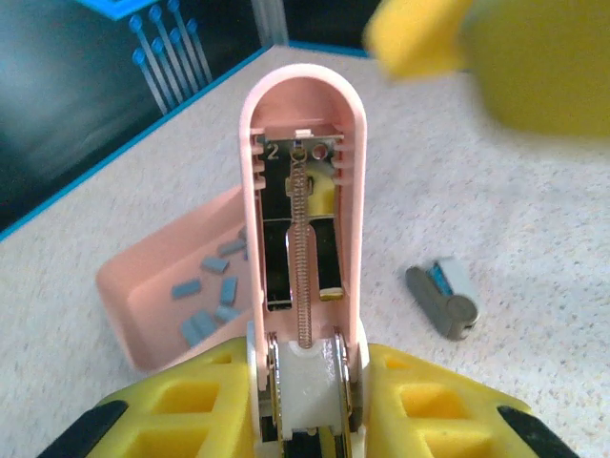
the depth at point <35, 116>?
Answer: It's roughly 46.4 centimetres from the lens.
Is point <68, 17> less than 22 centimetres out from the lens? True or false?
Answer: false
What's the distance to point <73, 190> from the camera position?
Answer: It's about 48.6 centimetres away.
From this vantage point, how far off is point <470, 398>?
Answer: Maybe 6.4 centimetres.
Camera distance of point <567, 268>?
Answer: 31.2 centimetres from the camera.
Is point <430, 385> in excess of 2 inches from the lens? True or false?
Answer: true
